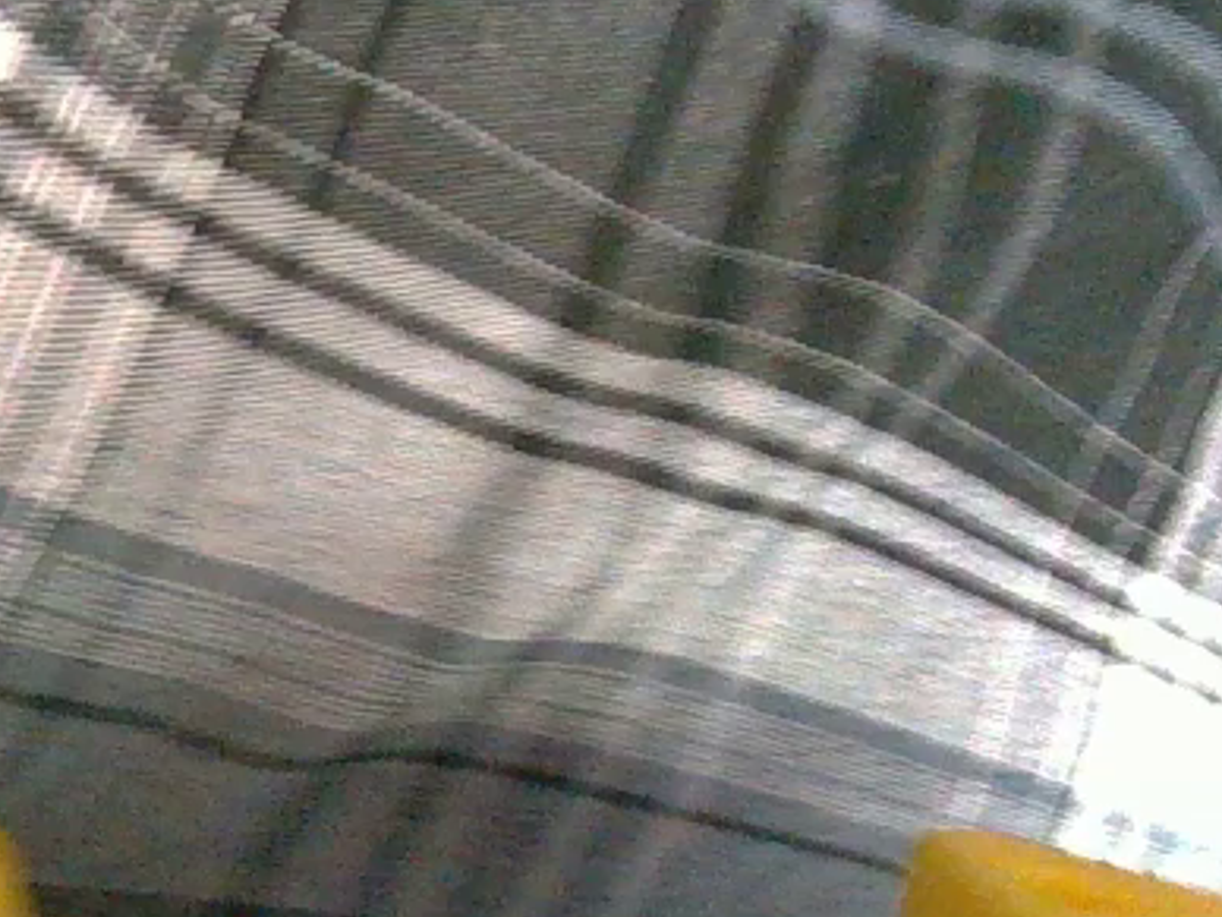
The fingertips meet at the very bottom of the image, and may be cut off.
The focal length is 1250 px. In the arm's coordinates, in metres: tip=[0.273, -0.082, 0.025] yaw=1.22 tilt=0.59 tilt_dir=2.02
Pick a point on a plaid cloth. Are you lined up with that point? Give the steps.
Plaid cloth: at (458, 319)
Where the gripper would land: (369, 822)
Gap right in the image ≈ 0.009 m
Gap up in the image ≈ 0.044 m
Image right, in the arm's axes = (cos(yaw), sin(yaw)) = (cos(1.22), sin(1.22)) = (0.344, 0.939)
Image up, in the arm's axes = (-sin(yaw), cos(yaw)) = (-0.939, 0.344)
Move = gap right × image right + gap up × image up = 0.009 × (0.344, 0.939) + 0.044 × (-0.939, 0.344) = (-0.038, 0.024) m
Goal = tip + move = (0.273, -0.082) + (-0.038, 0.024) = (0.235, -0.058) m
Distance to move = √((-0.038)² + 0.024²) = 0.045 m
Lined up (within 0.02 m)? 0.045 ≥ 0.02, so no
